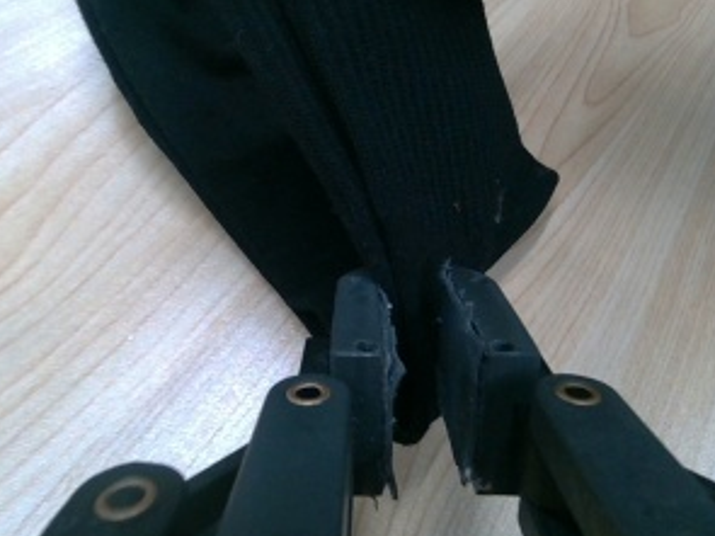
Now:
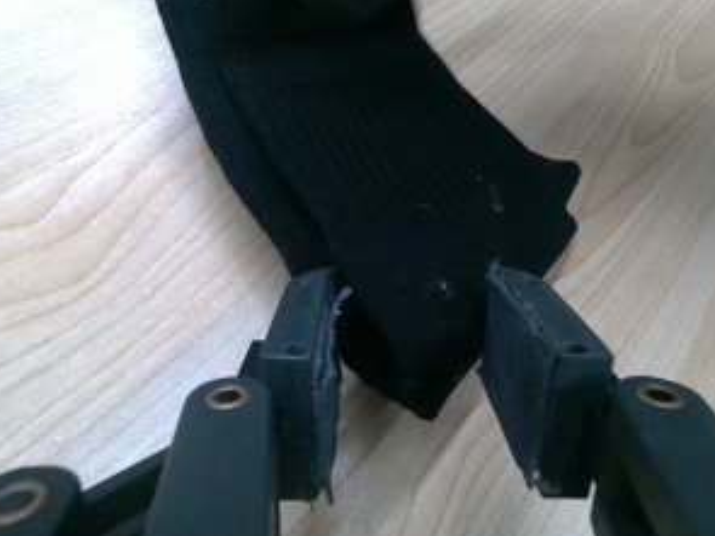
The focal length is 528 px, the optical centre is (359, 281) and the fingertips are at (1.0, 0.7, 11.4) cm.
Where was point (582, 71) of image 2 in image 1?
[534, 28]
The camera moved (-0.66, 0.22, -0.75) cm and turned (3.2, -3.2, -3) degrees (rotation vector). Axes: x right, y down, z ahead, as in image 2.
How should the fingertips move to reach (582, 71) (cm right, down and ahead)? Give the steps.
Same point in image 1: (534, 28)
Lens distortion: small
With the camera's turn undone = (534, 28) rotated by (-3.2, 3.2, 3) degrees = (575, 69)
Shift in x = 575 - 582 = -7 px, too small to triangulate
Depth by eye ≈ 22.4 cm
Right of the camera ≈ 9.6 cm
Down from the camera ≈ -9.0 cm
From the fingertips = (right, down, depth) - fingertips = (9.6, -9.0, 22.4) - (1.0, 0.7, 11.4) = (8.6, -9.7, 11.0) cm
Would the fingertips close on that exact spot? no
